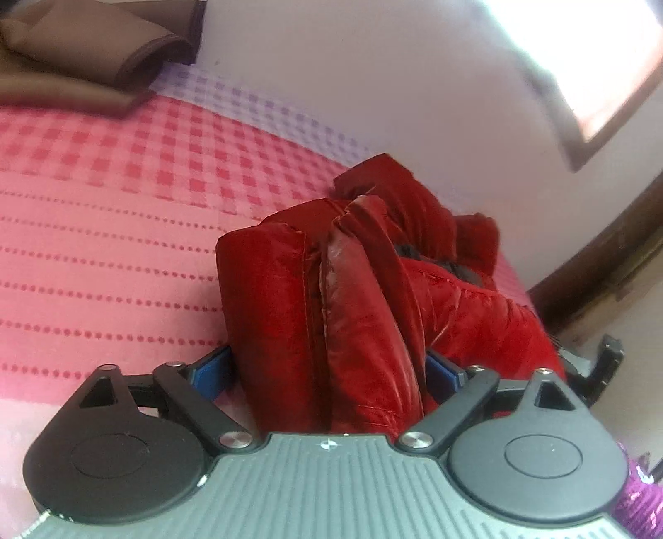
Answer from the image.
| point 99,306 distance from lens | 11.8cm |
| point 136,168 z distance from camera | 17.5cm |
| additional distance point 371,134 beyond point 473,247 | 10.9cm |
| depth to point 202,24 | 27.5cm |
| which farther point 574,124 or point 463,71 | point 574,124 |
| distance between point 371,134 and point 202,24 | 31.7cm |
